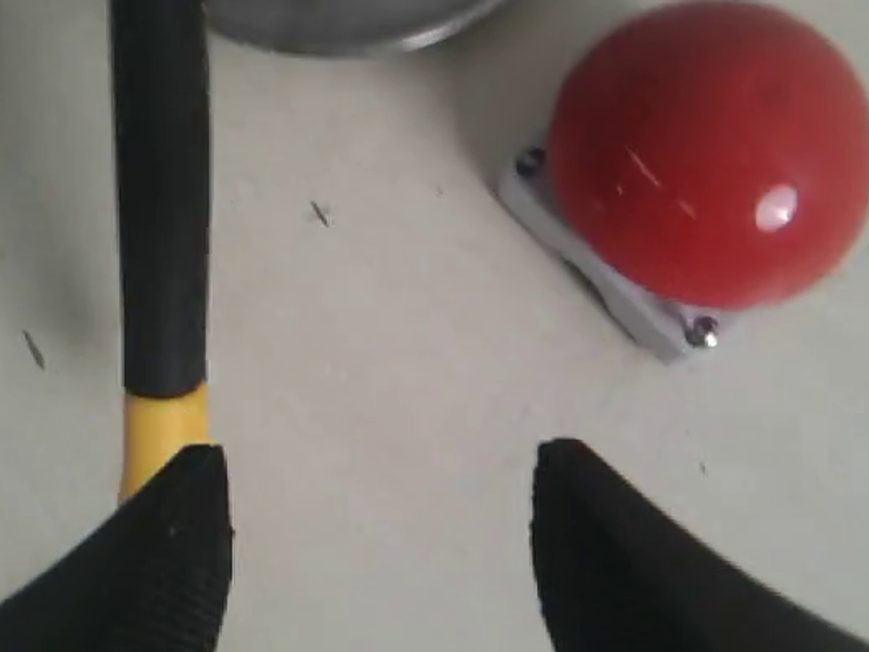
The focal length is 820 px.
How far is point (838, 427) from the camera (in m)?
0.260
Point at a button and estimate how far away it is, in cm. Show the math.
Location: (713, 155)
Edges: (605, 39), (833, 266)
Apparent size = sqrt((833 - 605)^2 + (266 - 39)^2) = 322 px
Physical size ≈ 8.7 cm
Distance from the camera = focal length * physical size / apparent size = 820 * 8.7 / 322 = 22.2 cm
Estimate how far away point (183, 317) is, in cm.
19.2
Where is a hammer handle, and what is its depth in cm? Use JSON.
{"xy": [161, 156], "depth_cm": 18.2}
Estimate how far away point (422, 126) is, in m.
0.279
